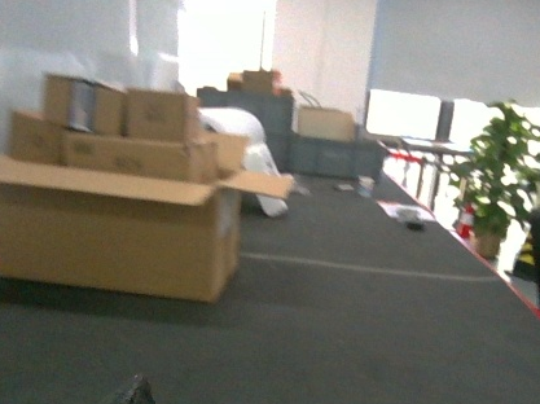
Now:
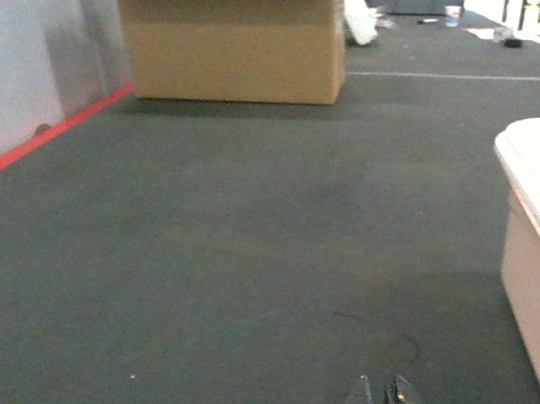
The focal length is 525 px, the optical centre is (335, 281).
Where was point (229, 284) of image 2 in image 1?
out of view
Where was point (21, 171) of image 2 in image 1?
out of view
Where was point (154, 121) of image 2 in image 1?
[2, 315]
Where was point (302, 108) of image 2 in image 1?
[177, 305]
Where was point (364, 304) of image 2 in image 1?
out of view
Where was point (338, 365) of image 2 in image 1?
out of view
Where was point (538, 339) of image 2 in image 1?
out of view
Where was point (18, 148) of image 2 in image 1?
out of view
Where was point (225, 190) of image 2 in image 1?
out of view
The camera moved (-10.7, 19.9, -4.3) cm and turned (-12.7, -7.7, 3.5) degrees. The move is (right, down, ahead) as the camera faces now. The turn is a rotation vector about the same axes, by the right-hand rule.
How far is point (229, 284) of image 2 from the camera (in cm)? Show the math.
Same point in image 1: out of view, so can't triangulate
Depth by eye ≈ 54.4 cm
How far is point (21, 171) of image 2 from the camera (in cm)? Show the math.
Same point in image 1: out of view, so can't triangulate
Depth by eye ≈ 81.6 cm
